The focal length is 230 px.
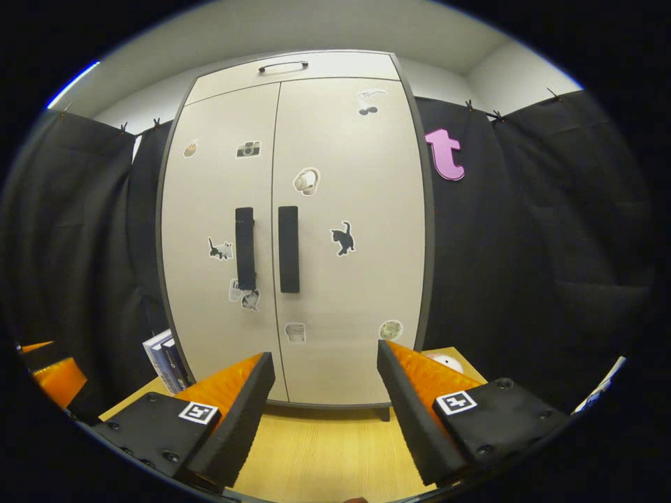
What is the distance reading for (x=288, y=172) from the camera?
36.4 cm

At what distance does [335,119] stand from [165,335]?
79.6 centimetres

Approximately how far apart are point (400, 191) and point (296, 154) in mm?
196

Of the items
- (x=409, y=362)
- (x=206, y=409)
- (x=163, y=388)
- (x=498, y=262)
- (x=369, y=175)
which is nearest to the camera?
(x=206, y=409)

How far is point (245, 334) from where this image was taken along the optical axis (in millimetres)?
400

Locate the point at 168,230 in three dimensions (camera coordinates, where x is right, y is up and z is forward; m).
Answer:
(-0.356, 0.055, 0.382)

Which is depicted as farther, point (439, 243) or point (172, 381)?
point (439, 243)

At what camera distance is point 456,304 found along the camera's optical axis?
3.044 ft

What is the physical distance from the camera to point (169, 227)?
38.2 centimetres

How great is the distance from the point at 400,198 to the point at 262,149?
0.882ft

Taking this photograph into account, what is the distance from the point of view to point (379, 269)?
0.37 meters

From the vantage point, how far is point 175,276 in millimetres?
391

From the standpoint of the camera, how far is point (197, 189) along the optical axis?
0.38 m

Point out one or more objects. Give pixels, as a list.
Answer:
- plush toy (446, 362)

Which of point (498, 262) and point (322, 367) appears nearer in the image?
point (322, 367)

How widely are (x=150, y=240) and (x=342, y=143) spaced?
3.519 ft

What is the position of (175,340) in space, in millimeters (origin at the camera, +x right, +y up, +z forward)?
(-389, -248, 403)

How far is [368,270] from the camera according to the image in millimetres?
373
